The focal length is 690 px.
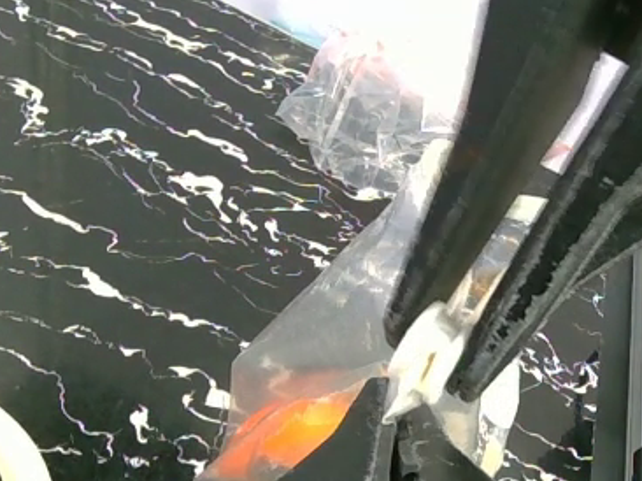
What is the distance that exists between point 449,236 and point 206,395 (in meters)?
0.34

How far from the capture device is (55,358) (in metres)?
0.41

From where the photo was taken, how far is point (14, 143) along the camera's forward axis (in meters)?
0.52

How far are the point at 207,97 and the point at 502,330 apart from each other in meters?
0.55

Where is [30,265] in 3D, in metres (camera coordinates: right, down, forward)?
(-0.179, 0.017, 0.450)

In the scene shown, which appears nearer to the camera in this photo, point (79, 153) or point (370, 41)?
point (79, 153)

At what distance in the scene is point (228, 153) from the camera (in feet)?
1.90

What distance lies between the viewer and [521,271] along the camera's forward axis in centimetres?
10.2

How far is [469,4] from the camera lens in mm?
697

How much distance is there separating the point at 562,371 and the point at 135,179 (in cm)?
35.5

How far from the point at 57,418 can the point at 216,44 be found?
0.41 m

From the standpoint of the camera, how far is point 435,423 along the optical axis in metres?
0.11

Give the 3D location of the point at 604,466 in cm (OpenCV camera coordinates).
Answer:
(20.7, 16.5, 46.7)

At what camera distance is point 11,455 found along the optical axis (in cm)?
27.7

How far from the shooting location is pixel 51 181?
503 mm

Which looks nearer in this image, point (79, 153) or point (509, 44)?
point (509, 44)

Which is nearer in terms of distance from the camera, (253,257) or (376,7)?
(253,257)

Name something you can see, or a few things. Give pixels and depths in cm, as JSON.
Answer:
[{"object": "white zipper strip", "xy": [423, 364], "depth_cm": 11.5}]
